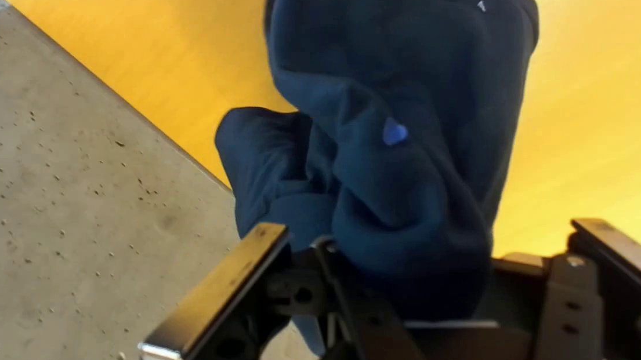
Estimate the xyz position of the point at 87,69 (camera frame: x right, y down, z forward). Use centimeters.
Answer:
(-27.8, -13.2, 50.3)

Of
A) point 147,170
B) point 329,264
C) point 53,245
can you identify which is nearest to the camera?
point 329,264

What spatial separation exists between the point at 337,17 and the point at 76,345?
376mm

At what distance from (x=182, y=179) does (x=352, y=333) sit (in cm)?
49.9

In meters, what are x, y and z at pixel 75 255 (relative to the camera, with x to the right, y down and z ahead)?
(-0.238, 0.074, 0.405)

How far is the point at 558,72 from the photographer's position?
17.62 inches

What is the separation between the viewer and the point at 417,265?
11.0 centimetres

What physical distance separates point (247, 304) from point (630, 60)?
1.592 ft

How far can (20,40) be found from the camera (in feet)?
1.480

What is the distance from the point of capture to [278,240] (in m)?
0.126

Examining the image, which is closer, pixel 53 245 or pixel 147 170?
pixel 53 245

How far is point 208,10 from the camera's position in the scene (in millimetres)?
444

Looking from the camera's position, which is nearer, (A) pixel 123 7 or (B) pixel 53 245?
(B) pixel 53 245

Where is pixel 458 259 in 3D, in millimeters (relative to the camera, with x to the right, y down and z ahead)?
(36, 21, 112)

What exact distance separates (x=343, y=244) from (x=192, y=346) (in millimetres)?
49

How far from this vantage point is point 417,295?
11.2 cm

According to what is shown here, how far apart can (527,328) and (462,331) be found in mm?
14

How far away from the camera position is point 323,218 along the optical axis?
15.3cm

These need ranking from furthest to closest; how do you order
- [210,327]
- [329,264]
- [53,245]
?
[53,245] → [329,264] → [210,327]

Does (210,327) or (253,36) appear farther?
(253,36)

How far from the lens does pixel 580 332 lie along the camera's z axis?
0.085 m

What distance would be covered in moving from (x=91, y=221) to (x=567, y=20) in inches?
20.10

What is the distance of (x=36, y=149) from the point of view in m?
0.415
